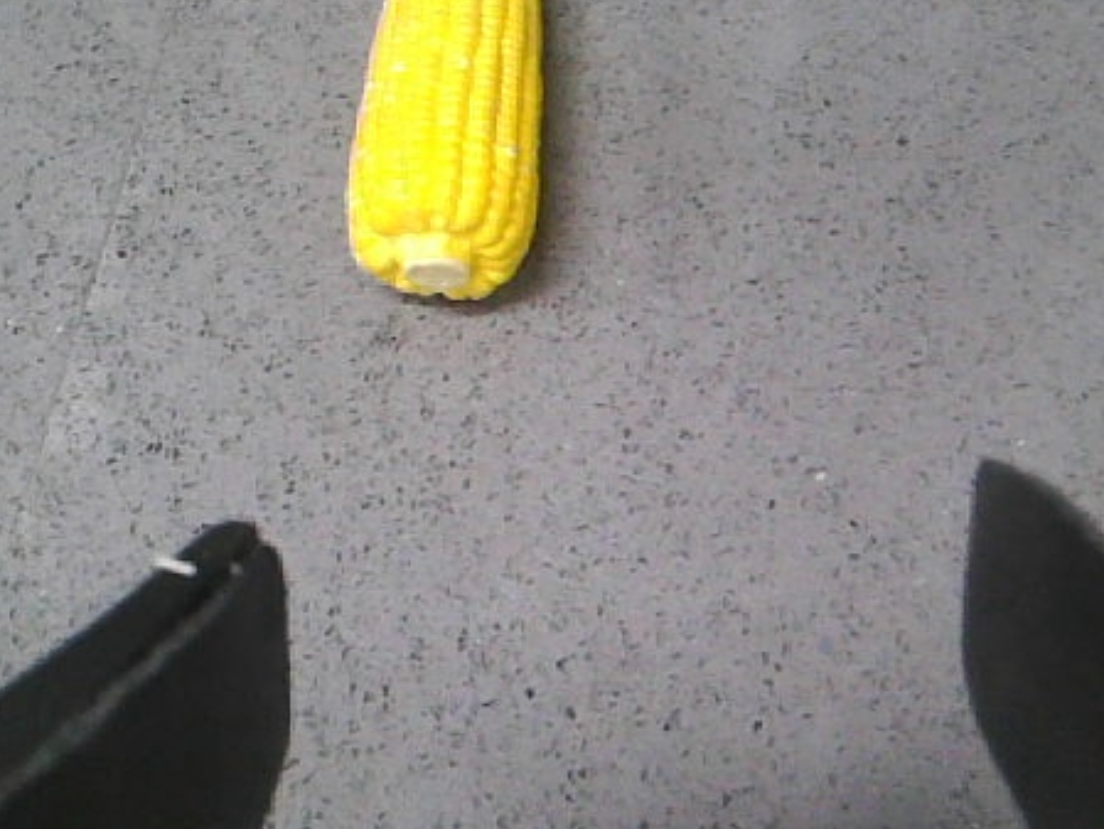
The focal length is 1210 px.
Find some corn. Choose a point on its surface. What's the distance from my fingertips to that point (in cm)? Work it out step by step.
Where the fingertips would meet: at (640, 601), depth ≈ 11.7 cm
Corn: at (446, 156), depth ≈ 31.5 cm
Forward = object depth - fingertip depth = 31.5 - 11.7 = 19.8 cm
Right of the fingertips ≈ -4.5 cm
Down from the fingertips ≈ -6.1 cm
Straight-line distance = √(forward² + right² + down²) = √(19.8² + (-4.5)² + (-6.1)²) = 21.2 cm
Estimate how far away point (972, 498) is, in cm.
30.5
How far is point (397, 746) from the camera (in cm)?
27.0
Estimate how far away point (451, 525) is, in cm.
30.0
